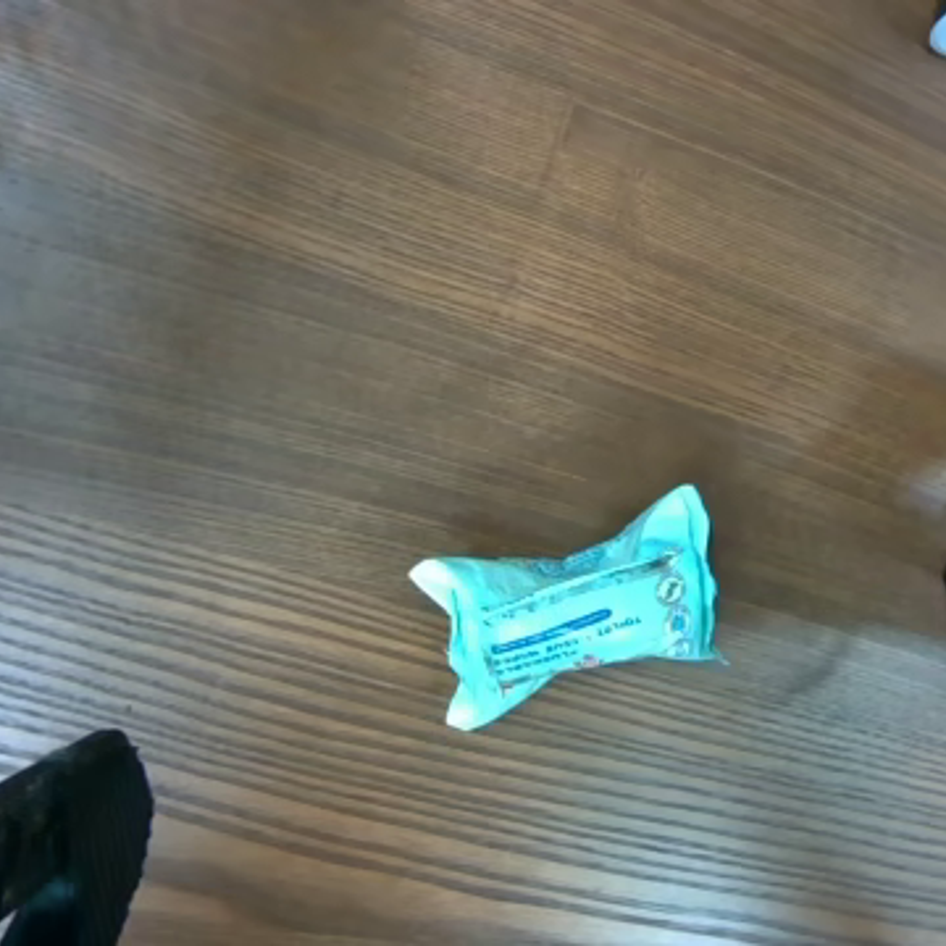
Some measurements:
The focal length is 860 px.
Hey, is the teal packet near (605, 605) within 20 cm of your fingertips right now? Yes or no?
No.
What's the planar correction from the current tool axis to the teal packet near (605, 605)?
Right 1.1 cm; down 12.2 cm.
